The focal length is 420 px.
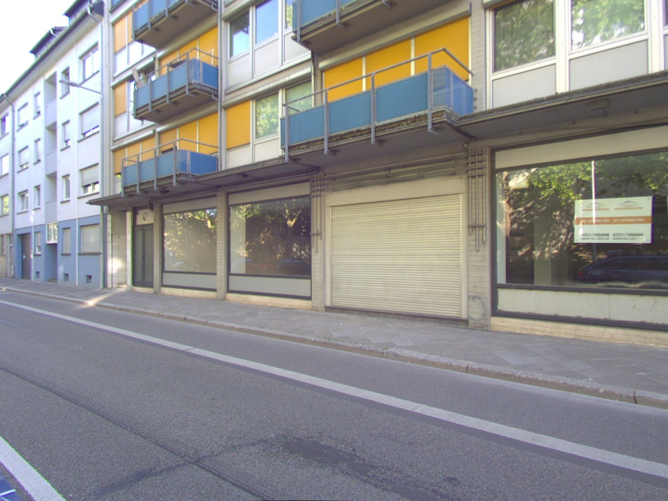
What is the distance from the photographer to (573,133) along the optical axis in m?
7.31

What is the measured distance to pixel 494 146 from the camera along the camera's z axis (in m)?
8.03

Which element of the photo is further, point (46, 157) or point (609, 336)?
point (46, 157)

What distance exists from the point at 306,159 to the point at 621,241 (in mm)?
6068

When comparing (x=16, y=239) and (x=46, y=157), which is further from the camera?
(x=16, y=239)

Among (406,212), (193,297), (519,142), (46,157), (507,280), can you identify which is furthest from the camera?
(46,157)

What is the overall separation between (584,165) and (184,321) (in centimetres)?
902

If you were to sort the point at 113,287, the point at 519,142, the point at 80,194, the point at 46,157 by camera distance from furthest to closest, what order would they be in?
the point at 46,157
the point at 80,194
the point at 113,287
the point at 519,142

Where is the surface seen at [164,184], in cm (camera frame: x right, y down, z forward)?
(-522, -198, 1245)

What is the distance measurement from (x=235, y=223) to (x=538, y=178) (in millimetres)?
8545

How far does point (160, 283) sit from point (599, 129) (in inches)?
552

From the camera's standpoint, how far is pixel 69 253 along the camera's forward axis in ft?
69.5

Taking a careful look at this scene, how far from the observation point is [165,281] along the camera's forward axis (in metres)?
15.1

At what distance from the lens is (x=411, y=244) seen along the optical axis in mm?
9070

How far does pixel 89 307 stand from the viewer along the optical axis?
44.5 ft

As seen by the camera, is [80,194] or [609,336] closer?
[609,336]

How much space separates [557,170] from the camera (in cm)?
814

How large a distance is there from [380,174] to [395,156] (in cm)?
49

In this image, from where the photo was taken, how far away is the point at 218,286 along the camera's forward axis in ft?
42.7

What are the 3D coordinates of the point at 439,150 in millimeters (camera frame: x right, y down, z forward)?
(2120, -1979, 8622)

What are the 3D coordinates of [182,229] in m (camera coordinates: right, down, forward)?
(-5.99, -0.79, 16.04)

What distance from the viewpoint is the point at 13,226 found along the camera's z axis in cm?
2727

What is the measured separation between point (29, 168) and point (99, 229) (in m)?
11.8
